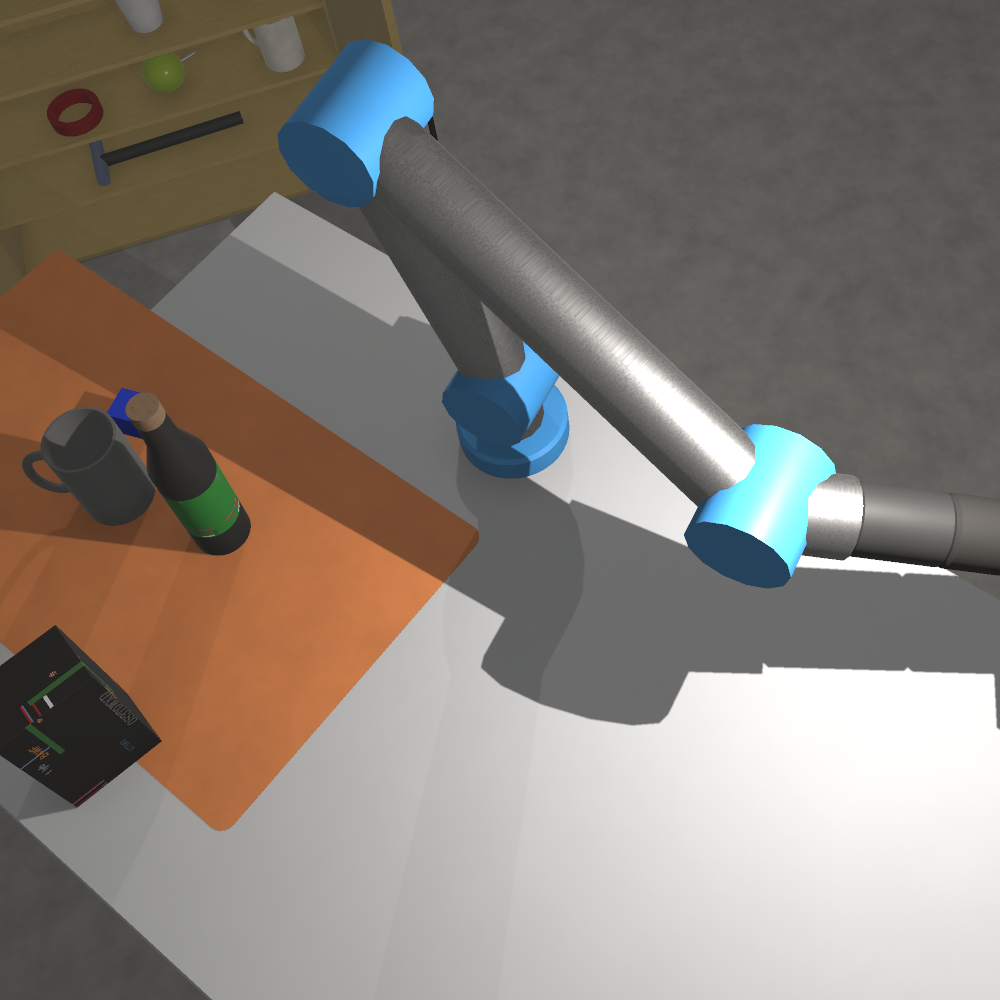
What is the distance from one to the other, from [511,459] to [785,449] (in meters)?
0.36

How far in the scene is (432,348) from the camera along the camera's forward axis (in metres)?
1.38

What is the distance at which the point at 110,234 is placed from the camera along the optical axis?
2620mm

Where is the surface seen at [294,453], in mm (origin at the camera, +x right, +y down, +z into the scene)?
(-218, -49, 1332)

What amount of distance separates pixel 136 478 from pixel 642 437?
0.57m

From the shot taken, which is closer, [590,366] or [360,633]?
[590,366]

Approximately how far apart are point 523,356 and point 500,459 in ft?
0.39

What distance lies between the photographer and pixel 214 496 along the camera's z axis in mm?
1201

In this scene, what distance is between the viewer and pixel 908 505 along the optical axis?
96.6 centimetres

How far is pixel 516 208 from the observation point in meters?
2.54

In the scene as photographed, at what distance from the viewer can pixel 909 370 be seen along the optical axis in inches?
88.74

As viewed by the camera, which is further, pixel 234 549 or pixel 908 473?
pixel 908 473

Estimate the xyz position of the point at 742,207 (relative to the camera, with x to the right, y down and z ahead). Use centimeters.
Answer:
(47.8, -57.7, 247.9)

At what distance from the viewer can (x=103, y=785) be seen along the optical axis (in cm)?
117.2

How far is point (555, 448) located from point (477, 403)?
0.12 metres

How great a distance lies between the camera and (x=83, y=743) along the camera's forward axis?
110.2 centimetres

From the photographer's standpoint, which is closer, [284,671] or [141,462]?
[284,671]

